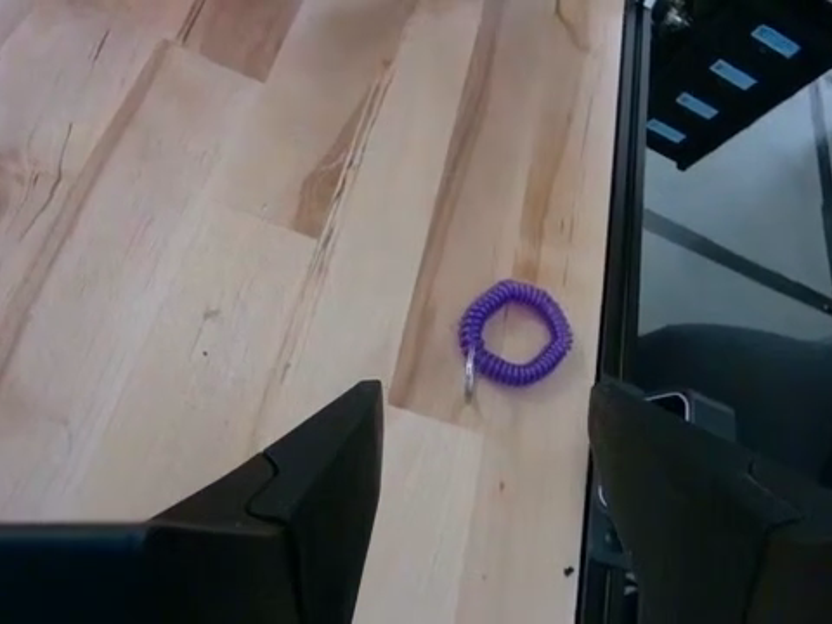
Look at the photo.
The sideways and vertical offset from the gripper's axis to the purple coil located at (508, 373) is 2 centimeters right and 5 centimeters down.
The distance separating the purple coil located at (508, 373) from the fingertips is 13 centimeters.
